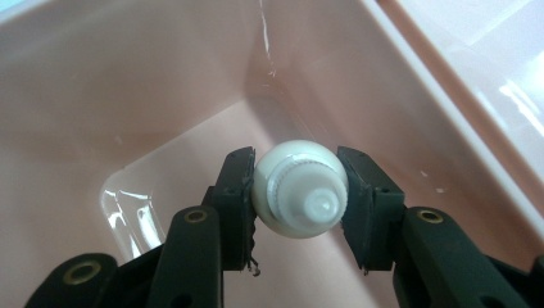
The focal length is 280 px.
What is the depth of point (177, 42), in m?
0.117
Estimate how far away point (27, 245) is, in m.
0.126
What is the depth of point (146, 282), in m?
0.062
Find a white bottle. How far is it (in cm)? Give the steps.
Location: (299, 191)
Opposite edges: (299, 140), (299, 238)
Size in the image = 238 - 140 = 98 px
True size ≈ 2.9 cm
Distance from the camera = focal length * true size / size in the image = 280 * 2.9 / 98 = 8.3 cm
